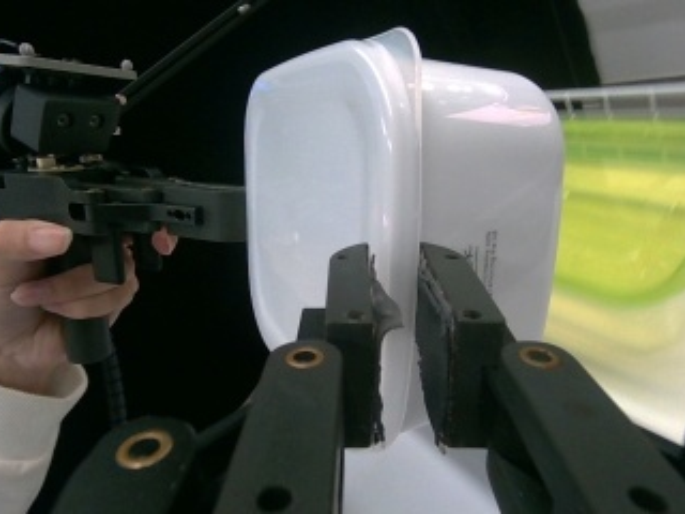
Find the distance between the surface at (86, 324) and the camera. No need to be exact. 26 centimeters
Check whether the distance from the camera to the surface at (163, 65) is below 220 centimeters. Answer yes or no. yes
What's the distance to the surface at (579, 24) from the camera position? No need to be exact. 167 centimeters
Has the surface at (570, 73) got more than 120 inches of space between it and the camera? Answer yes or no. no
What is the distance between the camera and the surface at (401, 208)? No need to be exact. 11 centimeters
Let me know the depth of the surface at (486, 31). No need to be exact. 147 centimeters
